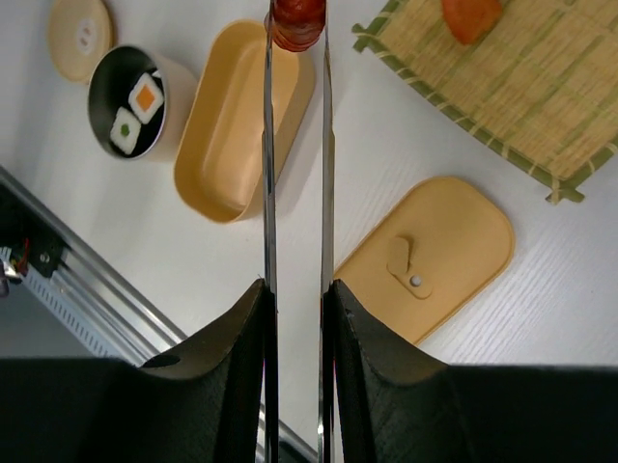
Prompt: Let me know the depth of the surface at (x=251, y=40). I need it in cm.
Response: about 37.1 cm

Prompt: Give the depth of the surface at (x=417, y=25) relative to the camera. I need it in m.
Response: about 0.310 m

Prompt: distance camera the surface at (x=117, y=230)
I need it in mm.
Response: about 499 mm

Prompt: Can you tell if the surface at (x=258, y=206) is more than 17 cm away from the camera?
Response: yes

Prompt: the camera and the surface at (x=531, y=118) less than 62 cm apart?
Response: yes

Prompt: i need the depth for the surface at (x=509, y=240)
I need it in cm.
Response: about 30.6 cm

